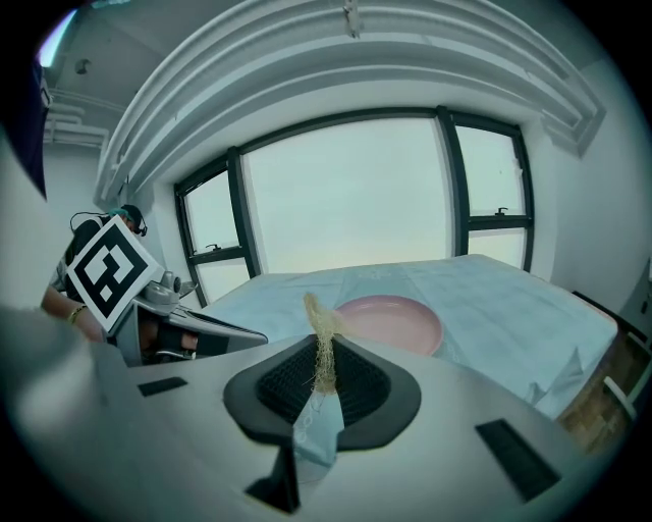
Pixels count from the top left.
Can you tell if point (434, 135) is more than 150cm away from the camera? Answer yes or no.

no

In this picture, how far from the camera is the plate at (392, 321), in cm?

34.5cm

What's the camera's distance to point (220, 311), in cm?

51.0cm

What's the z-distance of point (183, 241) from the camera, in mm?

1343mm

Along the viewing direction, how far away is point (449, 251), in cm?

102.8cm

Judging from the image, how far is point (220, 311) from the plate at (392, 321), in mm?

595mm

